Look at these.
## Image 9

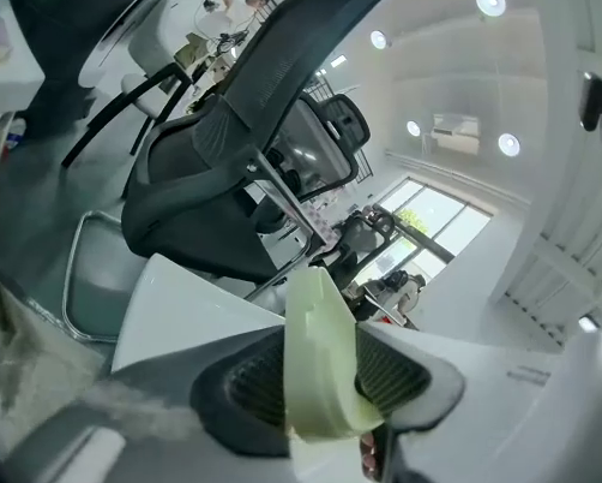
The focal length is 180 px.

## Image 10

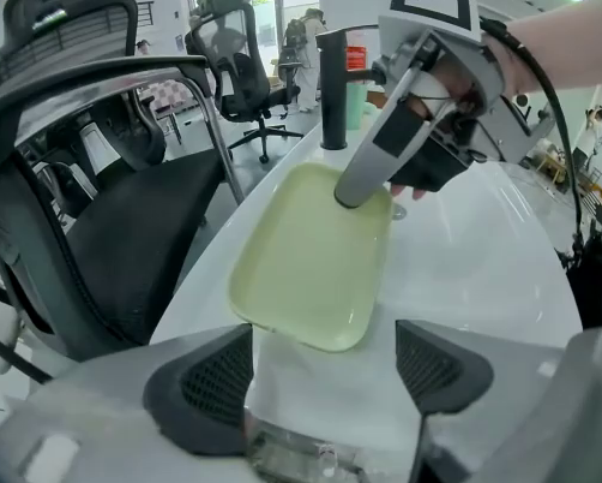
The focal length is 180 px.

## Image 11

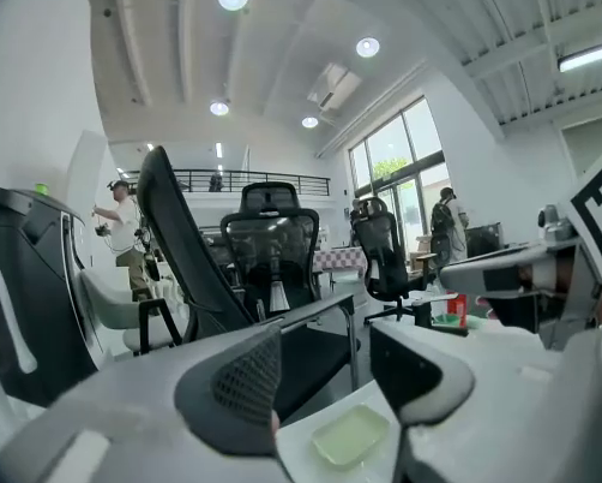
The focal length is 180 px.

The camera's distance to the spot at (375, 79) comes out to 12 ft.
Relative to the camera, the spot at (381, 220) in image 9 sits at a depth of 4 ft.
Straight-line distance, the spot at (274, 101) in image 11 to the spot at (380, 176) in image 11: 14 ft.
